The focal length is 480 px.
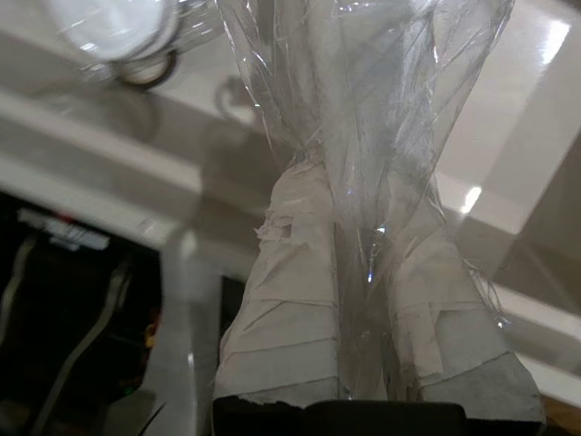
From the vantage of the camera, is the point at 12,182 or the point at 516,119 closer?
the point at 12,182

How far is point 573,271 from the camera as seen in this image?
0.367m

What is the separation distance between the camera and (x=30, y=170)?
27.2 cm

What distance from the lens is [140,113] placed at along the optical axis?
41.5cm

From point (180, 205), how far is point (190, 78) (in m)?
0.198

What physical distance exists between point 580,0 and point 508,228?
8.33 inches

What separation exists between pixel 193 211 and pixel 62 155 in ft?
0.291

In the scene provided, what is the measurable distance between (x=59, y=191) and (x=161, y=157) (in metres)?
0.076

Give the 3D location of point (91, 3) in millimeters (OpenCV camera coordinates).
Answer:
(-163, -178, 395)

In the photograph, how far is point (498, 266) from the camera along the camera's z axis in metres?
0.370

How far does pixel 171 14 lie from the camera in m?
0.388

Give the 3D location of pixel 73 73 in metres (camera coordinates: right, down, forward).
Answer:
(-0.204, -0.137, 0.456)

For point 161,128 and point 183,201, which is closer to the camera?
point 183,201

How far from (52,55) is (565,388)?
503 millimetres

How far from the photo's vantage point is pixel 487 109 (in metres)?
0.426

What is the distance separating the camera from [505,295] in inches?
12.78

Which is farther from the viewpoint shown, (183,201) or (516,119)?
(516,119)

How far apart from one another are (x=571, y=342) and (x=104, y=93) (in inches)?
16.81

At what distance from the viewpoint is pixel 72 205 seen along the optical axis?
0.276m

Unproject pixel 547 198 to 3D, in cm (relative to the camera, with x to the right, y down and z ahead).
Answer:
(24.9, -1.9, 44.6)

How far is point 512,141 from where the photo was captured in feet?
1.421
